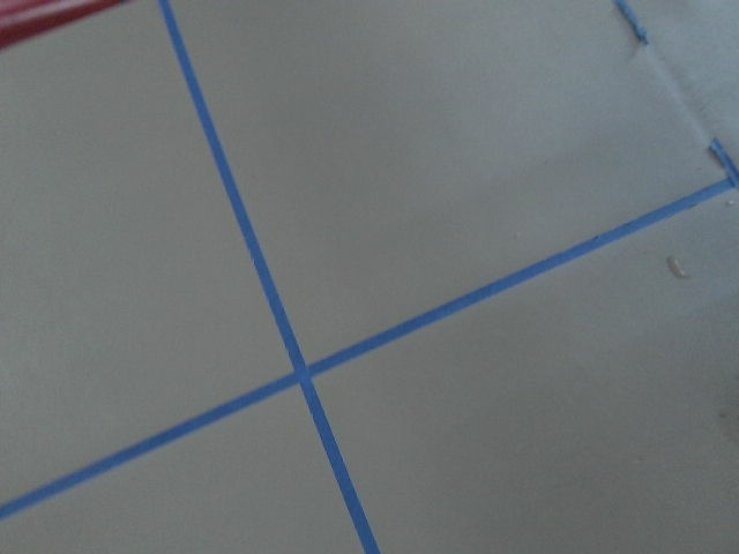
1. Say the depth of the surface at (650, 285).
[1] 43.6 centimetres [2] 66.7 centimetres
1
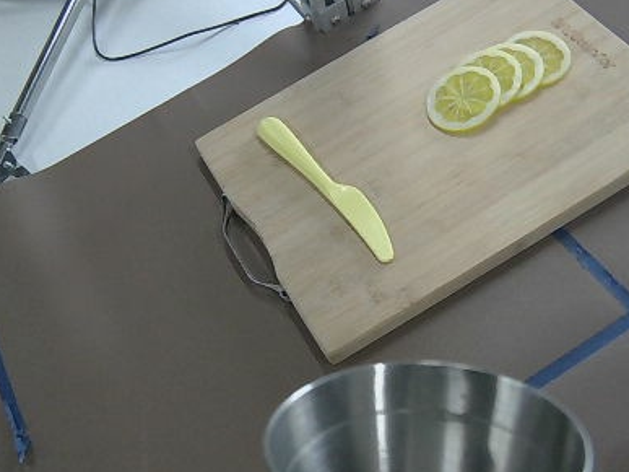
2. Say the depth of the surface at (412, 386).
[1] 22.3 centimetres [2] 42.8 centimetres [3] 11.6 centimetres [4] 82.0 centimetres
1
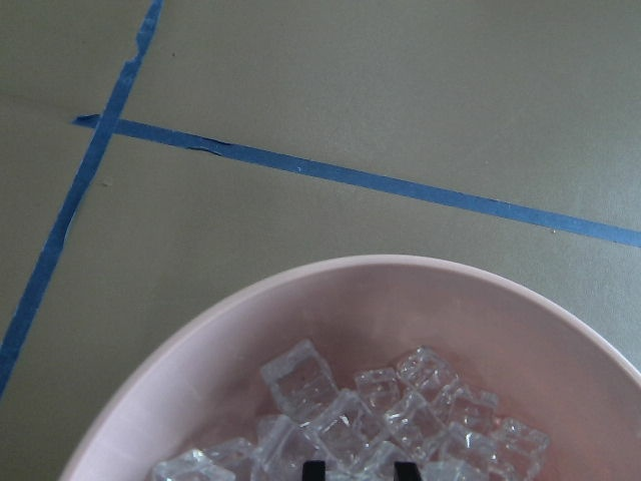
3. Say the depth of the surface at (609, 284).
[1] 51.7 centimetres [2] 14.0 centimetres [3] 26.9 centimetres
3
